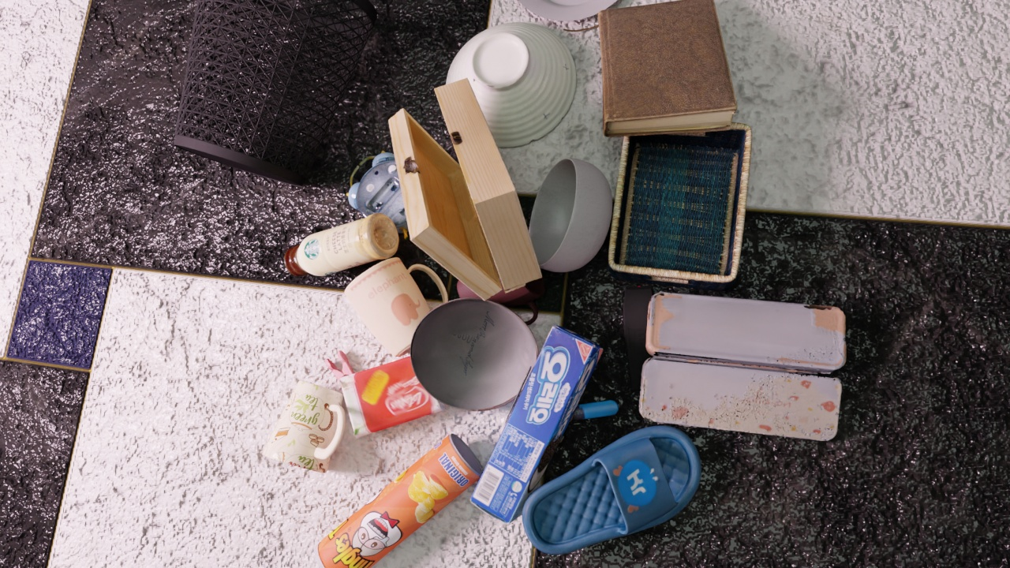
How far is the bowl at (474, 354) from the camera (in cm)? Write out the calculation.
Opposite edges: (410, 352), (538, 352)
Actual size ≈ 15.3 cm
Apparent size = 538 − 410 = 128 px
Focal length ≈ 720 px
Distance from the camera = focal length × actual size ÷ apparent size = 720 × 15.3 ÷ 128 = 86.1 cm
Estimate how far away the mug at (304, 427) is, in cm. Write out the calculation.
Opposite edges: (329, 388), (292, 464)
Actual size ≈ 10.4 cm
Apparent size = √((329 − 292)² + (464 − 388)²) = 85 px
Distance from the camera = focal length × actual size ÷ apparent size = 720 × 10.4 ÷ 85 = 88.1 cm
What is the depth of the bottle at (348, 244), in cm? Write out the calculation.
Opposite edges: (286, 267), (398, 230)
Actual size ≈ 14.9 cm
Apparent size = √((398 − 286)² + (267 − 230)²) = 118 px
Distance from the camera = focal length × actual size ÷ apparent size = 720 × 14.9 ÷ 118 = 90.9 cm
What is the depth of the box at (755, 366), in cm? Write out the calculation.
Opposite edges: (641, 366), (841, 384)
Actual size ≈ 22.7 cm
Apparent size = √((841 − 641)² + (384 − 366)²) = 201 px
Distance from the camera = focal length × actual size ÷ apparent size = 720 × 22.7 ÷ 201 = 81.3 cm
